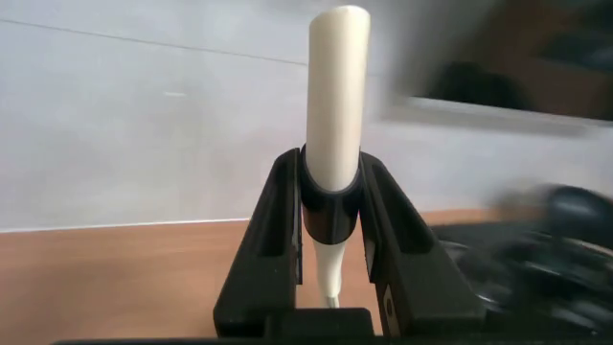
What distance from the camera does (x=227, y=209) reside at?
0.79m

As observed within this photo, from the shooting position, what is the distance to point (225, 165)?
2.347 feet

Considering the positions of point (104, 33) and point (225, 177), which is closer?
point (104, 33)

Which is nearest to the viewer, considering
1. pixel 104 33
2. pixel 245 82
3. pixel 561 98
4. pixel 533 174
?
pixel 104 33

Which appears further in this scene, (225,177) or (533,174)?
(533,174)

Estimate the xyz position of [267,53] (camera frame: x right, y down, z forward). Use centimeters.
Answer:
(-7.7, -23.8, 60.3)

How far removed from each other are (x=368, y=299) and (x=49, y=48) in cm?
72.5

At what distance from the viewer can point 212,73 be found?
58.8cm

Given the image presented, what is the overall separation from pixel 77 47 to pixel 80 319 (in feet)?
1.43

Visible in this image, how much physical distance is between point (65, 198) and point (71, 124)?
0.18 m

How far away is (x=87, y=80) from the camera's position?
0.52m

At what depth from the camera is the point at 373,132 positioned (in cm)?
81.4

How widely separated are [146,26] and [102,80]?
0.400ft

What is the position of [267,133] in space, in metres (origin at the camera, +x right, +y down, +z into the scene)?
(-0.090, -0.094, 0.705)

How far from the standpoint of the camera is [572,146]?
1202 mm

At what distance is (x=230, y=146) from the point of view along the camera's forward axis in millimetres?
690

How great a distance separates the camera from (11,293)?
477 millimetres

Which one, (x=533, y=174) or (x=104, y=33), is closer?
(x=104, y=33)

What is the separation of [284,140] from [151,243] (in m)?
0.36

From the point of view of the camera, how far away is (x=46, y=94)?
0.51 metres

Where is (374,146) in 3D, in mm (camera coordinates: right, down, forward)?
(184, -78, 840)

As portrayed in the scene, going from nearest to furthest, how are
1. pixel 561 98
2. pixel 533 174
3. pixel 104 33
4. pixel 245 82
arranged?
pixel 104 33
pixel 245 82
pixel 561 98
pixel 533 174

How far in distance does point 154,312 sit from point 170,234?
0.631 ft
